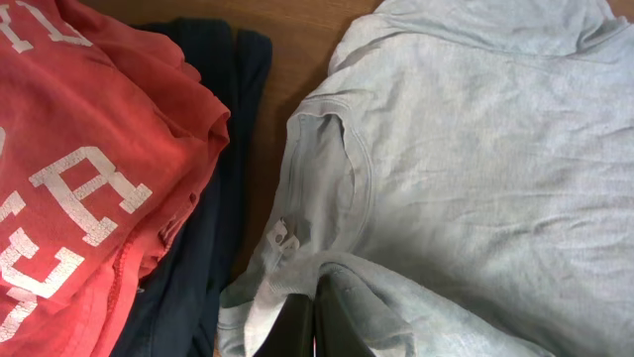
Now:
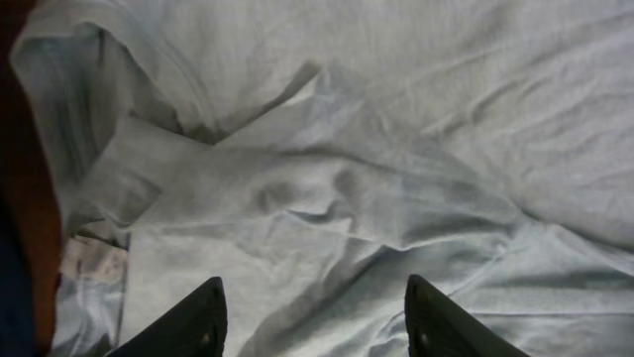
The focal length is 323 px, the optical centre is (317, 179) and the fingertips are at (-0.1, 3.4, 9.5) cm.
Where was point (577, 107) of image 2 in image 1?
[610, 247]
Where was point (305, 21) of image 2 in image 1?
[442, 143]
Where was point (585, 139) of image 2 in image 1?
[614, 270]
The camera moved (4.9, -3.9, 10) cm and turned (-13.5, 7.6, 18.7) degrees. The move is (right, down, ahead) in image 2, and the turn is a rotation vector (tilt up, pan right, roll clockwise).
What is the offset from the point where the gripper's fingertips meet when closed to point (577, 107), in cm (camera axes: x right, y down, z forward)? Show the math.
In image 1: (610, 247)
Lens distortion: small
With the camera's turn undone = (610, 247) rotated by (13.5, -7.6, -18.7) degrees = (537, 86)
Shift in x = 537 − 577 = -40 px
Pixels from centre = 537 − 317 = 220 px
Depth = (focal length × move right − pixels from centre × move ahead) / shift = (323 × 4.9 − 220 × 10) / (-40) = (1582.7 − 2200) / (-40) = -617.3 / (-40) = 15.4 cm
Right of the camera ≈ 12.6 cm
Down from the camera ≈ -3.5 cm
Offset = (right, down, depth) − fingertips = (12.6, -3.5, 15.4) − (-0.1, 3.4, 9.5) = (12.7, -6.9, 5.9) cm
Would closing now pinch that exact spot? no
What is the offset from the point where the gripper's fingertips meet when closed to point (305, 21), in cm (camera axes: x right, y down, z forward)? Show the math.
In image 1: (442, 143)
Lens distortion: small
With the camera's turn undone = (442, 143) rotated by (13.5, -7.6, -18.7) degrees = (371, 33)
Shift in x = 371 − 305 = 66 px
Pixels from centre = 371 − 317 = 54 px
Depth = (focal length × move right − pixels from centre × move ahead) / shift = (323 × 4.9 − 54 × 10) / 66 = (1582.7 − 540) / 66 = 1042.7 / 66 = 15.8 cm
Right of the camera = (x − centre x) × depth / focal length = (305 − 317) × 15.8 / 323 = -0.6 cm
Down from the camera = (y − centre y) × depth / focal length = (21 − 179) × 15.8 / 323 = -7.7 cm
Offset = (right, down, depth) − fingertips = (-0.6, -7.7, 15.8) − (-0.1, 3.4, 9.5) = (-0.5, -11.1, 6.3) cm
Would closing now pinch that exact spot? no
